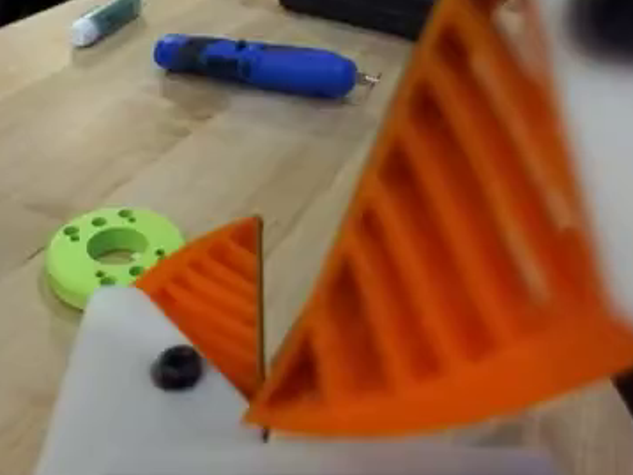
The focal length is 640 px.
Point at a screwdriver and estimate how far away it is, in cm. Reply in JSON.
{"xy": [276, 67], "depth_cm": 62.4}
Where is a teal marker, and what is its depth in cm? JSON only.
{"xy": [108, 16], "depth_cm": 73.7}
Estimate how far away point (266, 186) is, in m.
0.51
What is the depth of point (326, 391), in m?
0.10
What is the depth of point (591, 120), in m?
0.07
